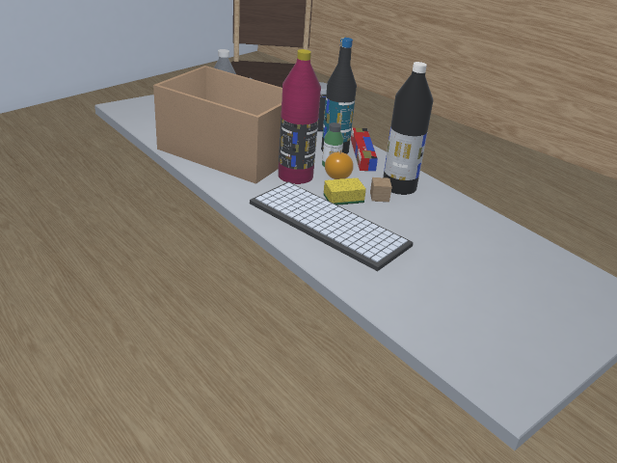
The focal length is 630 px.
**Question:** How far is the bottle located at [299, 122] to the cube located at [381, 189], in cm? No need to be exact. Digits only.
**Answer:** 25

**Question:** Range to pixel [380, 263], in cm? No need to be exact. Digits only.
**Answer:** 126

**Question:** Could you work out the distance between pixel [380, 263] and pixel [217, 84], in cm? No need to be exact. Digits only.
**Answer:** 74

**Question:** Distance of the cube located at [381, 189] from the lens, in cm? No need to be exact. Digits only.
**Answer:** 148

